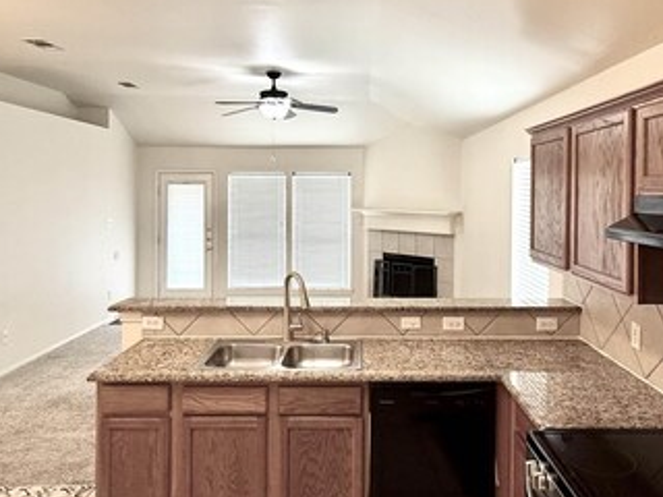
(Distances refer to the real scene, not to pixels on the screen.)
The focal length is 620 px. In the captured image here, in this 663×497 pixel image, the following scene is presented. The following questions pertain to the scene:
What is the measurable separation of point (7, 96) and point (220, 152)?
3.42 metres

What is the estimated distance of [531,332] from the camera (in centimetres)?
351

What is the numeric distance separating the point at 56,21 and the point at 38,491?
274 cm

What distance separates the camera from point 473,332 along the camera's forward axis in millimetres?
3524

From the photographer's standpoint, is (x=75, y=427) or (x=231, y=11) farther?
(x=75, y=427)

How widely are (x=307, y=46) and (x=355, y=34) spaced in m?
0.50

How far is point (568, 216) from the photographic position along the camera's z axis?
9.21 ft

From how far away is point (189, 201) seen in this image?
8.98 metres

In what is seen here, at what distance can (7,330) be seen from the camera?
18.7 ft

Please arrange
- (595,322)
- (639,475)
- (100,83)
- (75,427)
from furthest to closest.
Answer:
(100,83), (75,427), (595,322), (639,475)

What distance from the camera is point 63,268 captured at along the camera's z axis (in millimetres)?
6614

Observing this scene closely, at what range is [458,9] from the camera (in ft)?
9.12

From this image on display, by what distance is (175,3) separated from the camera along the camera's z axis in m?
3.31

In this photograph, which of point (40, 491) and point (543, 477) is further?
point (40, 491)

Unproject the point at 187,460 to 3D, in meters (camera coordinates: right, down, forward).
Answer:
(-0.64, 0.94, 2.92)

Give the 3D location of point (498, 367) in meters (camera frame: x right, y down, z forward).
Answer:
(0.80, 0.56, 2.97)

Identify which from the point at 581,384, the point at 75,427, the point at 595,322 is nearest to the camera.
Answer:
the point at 581,384

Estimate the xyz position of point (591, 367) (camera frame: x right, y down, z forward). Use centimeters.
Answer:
(126, 56, 298)

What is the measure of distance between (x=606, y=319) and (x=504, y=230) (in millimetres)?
2328

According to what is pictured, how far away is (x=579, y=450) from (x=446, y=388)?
0.86 m

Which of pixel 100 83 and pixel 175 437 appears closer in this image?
pixel 175 437

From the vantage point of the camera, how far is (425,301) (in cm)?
370

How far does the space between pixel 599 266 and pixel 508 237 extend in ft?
9.39
